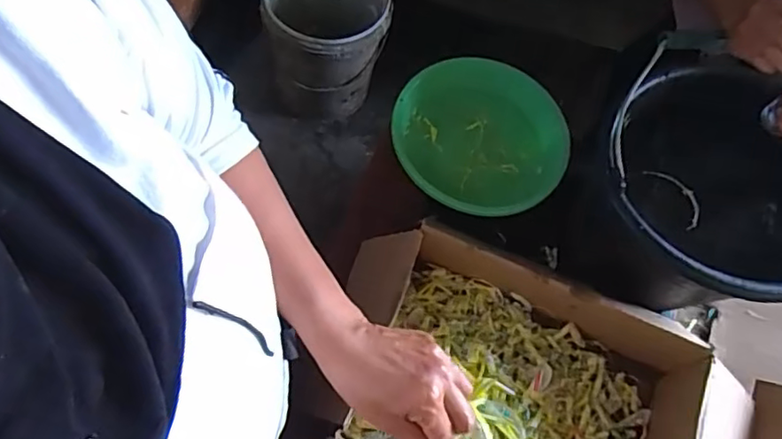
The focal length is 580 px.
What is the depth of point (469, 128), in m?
0.772
